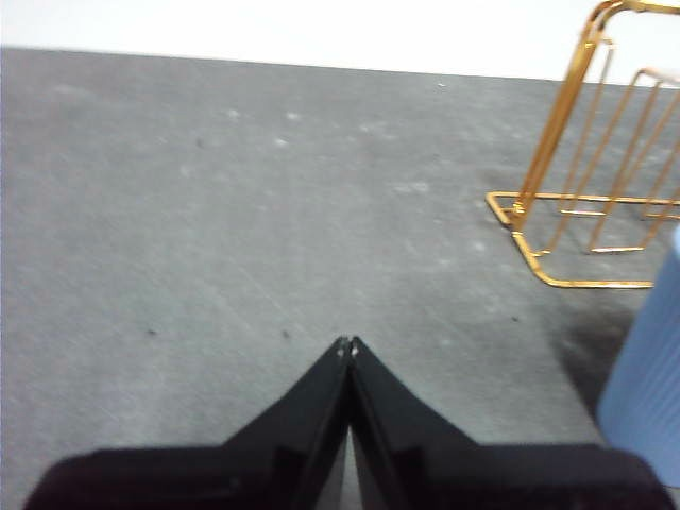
camera-to-pixel (605, 453) distance - 0.06 m
z offset pixel (123, 133) from pixel (576, 420) - 0.20 m
pixel (32, 330) distance to camera - 0.26 m
closer: pixel (152, 418) or pixel (307, 332) - Pixel (152, 418)
pixel (623, 424) camera depth - 0.24 m
